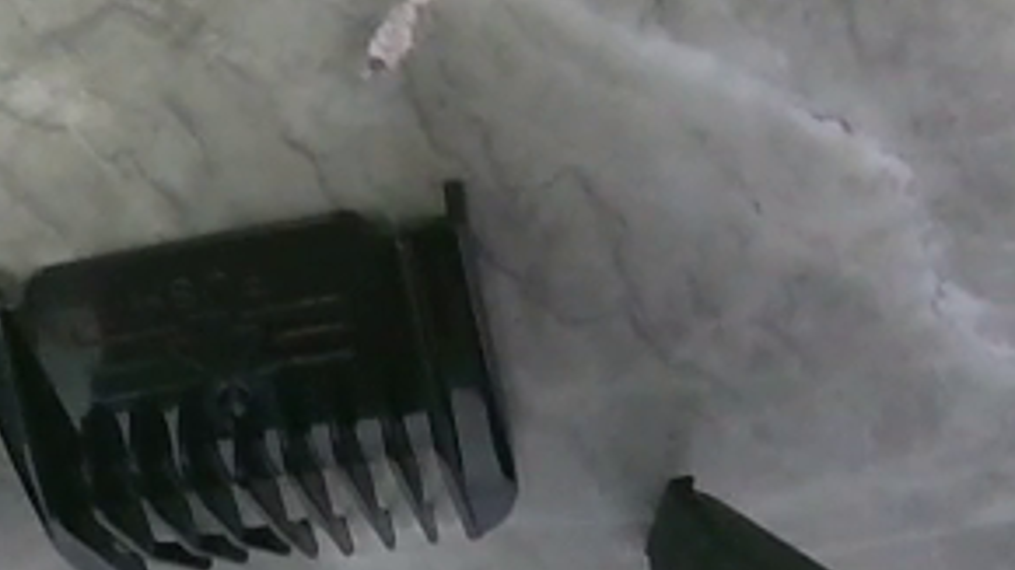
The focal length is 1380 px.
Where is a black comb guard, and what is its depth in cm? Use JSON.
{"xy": [204, 396], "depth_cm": 13.5}
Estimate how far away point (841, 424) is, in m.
0.14
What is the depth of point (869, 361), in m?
0.14
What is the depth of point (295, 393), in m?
0.14
